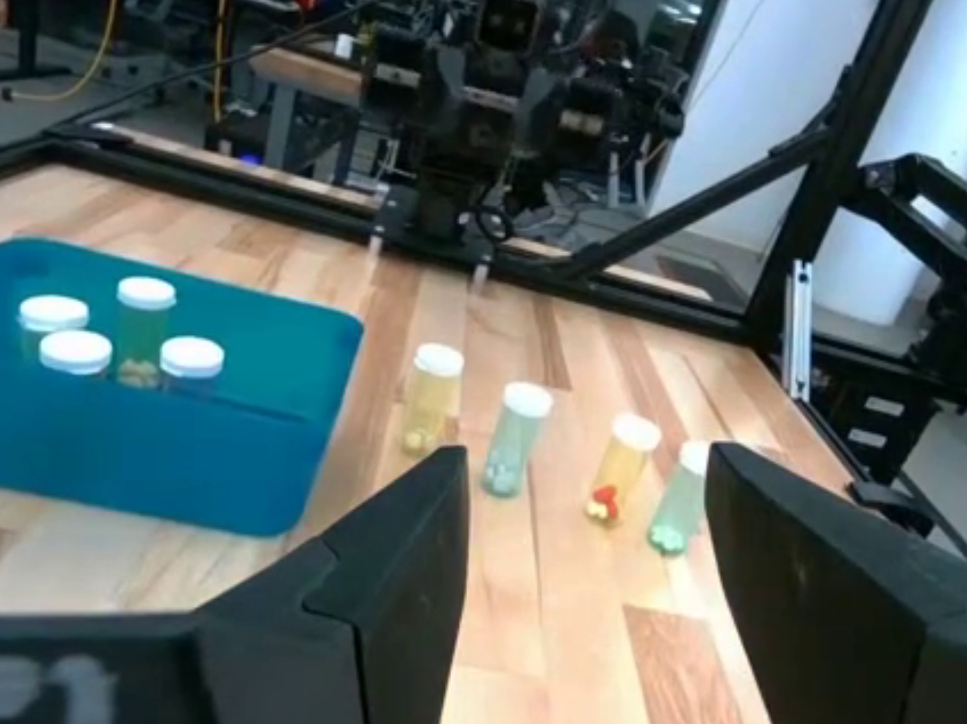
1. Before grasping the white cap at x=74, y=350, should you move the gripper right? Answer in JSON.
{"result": false}
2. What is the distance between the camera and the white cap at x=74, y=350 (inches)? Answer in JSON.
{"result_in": 12.4}
